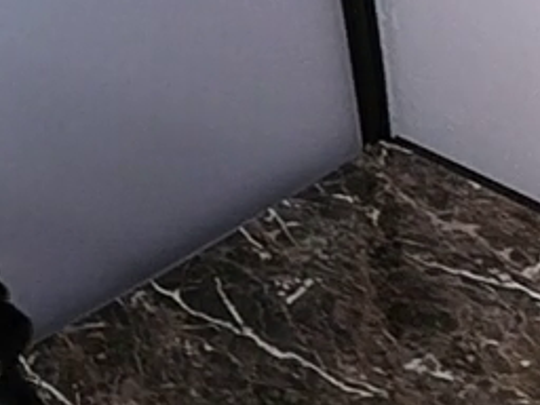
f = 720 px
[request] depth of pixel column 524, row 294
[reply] 65.9 cm
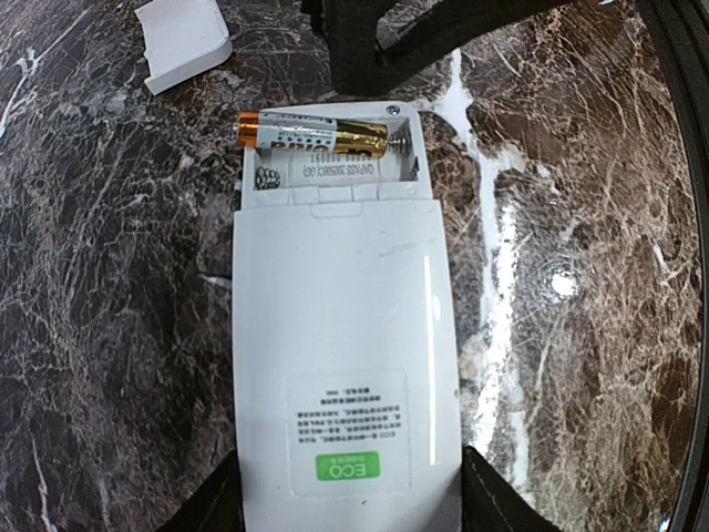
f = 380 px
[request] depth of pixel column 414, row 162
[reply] 10.2 cm
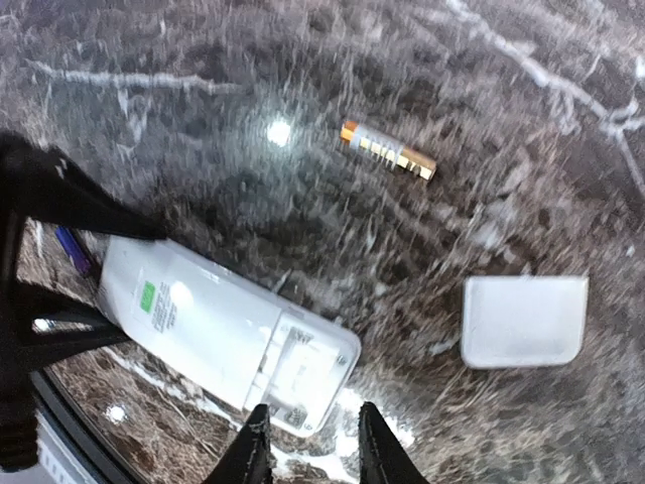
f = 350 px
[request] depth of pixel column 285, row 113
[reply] 15.7 cm
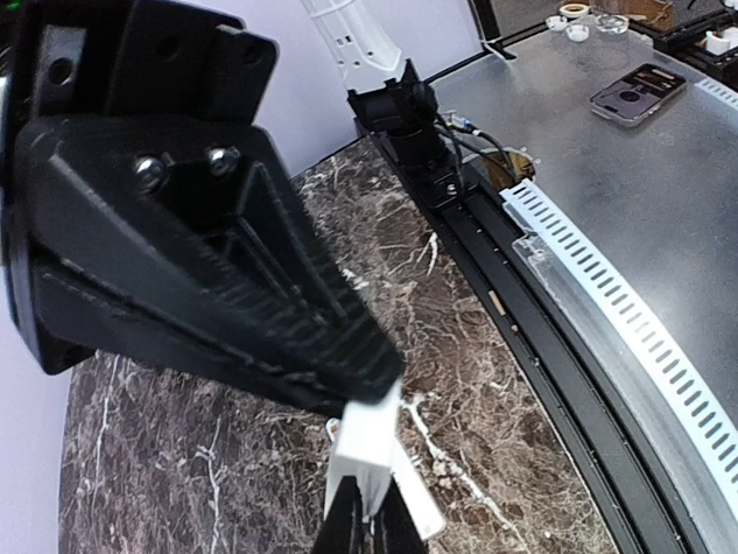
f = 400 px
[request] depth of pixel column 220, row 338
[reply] 6.6 cm
